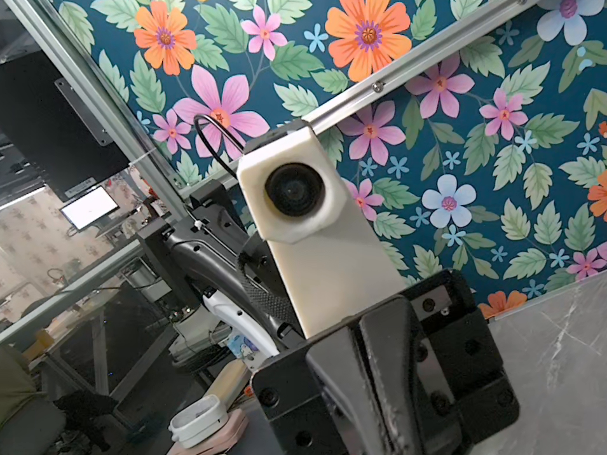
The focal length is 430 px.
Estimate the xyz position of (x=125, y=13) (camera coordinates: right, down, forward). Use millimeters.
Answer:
(-232, -275, 705)

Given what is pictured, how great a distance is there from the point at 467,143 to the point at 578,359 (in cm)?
33.5

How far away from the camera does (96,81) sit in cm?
74.6

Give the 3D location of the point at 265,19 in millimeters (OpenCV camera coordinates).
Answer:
(-41, -267, 649)

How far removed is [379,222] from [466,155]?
0.588 ft

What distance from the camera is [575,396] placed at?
433 millimetres

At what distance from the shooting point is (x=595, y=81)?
0.541m

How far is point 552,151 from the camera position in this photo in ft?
1.948

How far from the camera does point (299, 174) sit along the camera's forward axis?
0.167 m

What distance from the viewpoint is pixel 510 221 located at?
65.4cm

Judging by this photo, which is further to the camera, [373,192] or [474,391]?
[373,192]

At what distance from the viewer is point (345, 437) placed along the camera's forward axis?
16.1 centimetres

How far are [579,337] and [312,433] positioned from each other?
0.490 meters

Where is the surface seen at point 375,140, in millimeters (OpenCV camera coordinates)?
(119, -126, 671)

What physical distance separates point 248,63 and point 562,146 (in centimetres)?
47.8

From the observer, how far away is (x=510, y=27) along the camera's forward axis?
554 millimetres

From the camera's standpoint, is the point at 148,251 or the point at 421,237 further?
the point at 421,237

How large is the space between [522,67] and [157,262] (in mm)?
515

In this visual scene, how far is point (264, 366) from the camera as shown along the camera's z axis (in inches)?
6.89

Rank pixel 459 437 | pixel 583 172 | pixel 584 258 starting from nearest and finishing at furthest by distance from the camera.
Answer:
pixel 459 437 → pixel 583 172 → pixel 584 258

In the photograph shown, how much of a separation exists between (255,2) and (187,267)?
15.26 inches

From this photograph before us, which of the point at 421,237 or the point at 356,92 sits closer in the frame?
the point at 356,92

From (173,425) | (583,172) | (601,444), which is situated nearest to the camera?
(601,444)
